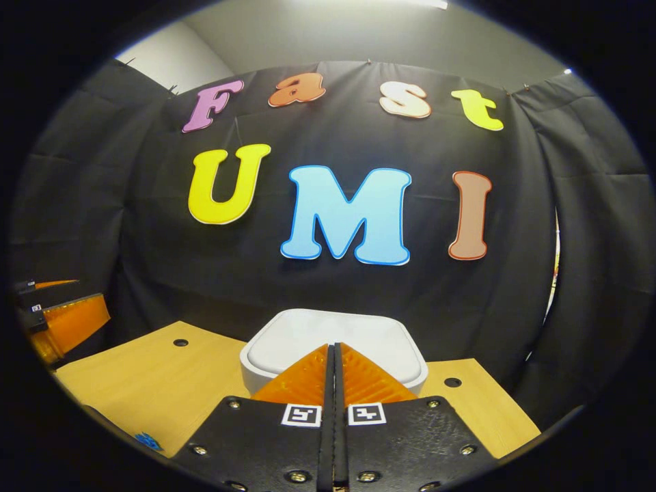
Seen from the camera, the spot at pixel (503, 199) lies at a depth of 0.511 m.
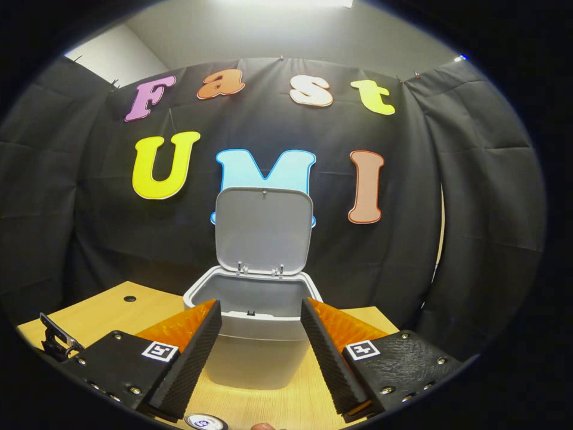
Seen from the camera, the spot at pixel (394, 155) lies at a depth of 0.643 m.
